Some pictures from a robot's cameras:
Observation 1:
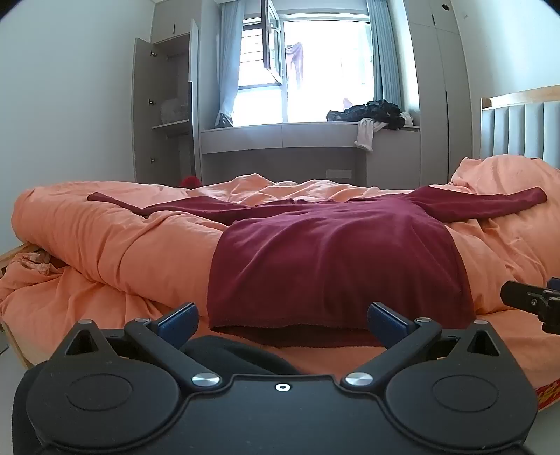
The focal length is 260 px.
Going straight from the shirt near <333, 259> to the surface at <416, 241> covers 155 mm.
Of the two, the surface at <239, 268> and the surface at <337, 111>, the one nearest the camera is the surface at <239, 268>.
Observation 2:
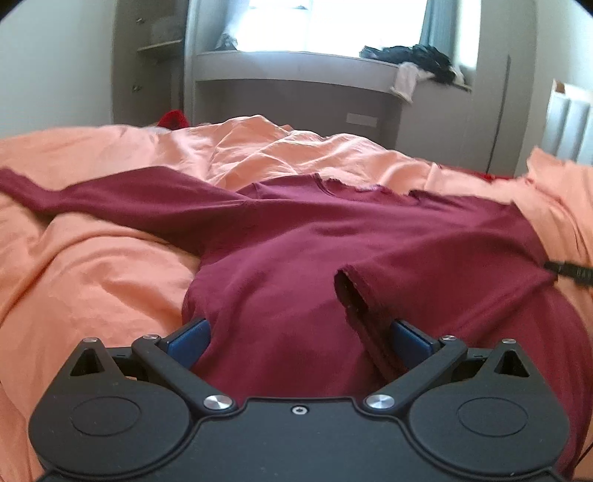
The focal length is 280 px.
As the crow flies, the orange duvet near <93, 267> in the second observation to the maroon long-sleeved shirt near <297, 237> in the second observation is 176 mm.
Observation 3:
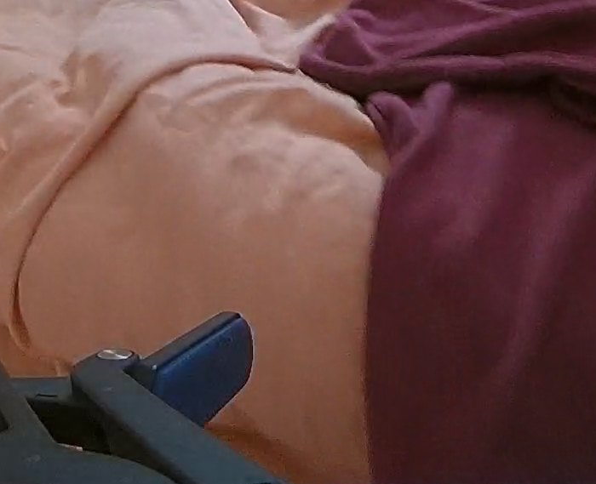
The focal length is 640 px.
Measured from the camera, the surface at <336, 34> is 395 mm away.
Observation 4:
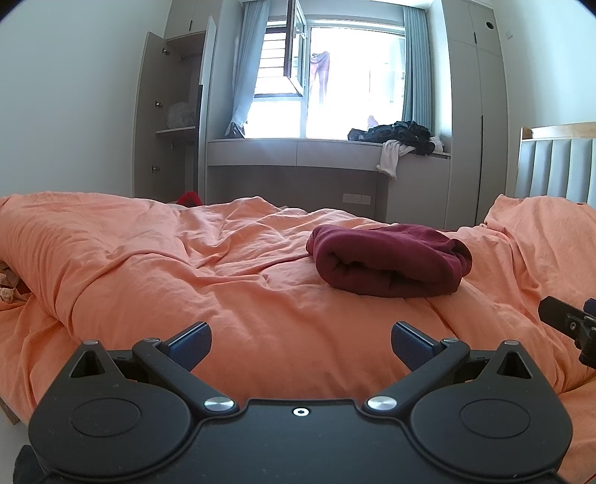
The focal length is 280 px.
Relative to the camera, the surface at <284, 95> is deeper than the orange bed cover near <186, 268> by 1968 mm.
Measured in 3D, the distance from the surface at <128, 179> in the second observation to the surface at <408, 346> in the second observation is 378 mm.
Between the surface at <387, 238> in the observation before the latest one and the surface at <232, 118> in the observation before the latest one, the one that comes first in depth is the surface at <387, 238> in the observation before the latest one.
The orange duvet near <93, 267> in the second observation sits 175 mm from the camera.
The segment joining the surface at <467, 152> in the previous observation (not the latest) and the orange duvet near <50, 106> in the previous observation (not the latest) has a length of 223 mm.
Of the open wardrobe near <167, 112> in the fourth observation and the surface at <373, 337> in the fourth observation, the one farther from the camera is the open wardrobe near <167, 112> in the fourth observation.
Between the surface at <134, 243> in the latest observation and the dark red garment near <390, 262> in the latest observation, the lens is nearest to the dark red garment near <390, 262> in the latest observation.
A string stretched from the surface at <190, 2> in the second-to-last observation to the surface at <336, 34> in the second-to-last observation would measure 142 mm.
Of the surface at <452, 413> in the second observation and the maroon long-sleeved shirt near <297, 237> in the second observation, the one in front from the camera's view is the surface at <452, 413> in the second observation.
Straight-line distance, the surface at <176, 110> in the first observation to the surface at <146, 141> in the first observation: 408 mm.
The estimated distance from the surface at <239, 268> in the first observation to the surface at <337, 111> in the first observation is 2042 mm.
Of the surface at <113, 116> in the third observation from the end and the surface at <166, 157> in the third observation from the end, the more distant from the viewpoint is the surface at <113, 116> in the third observation from the end.
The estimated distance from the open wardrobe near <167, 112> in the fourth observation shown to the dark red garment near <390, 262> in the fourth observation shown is 2479 mm.
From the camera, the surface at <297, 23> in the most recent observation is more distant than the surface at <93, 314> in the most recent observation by 1604 mm.
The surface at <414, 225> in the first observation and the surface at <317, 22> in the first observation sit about 2954 mm from each other.
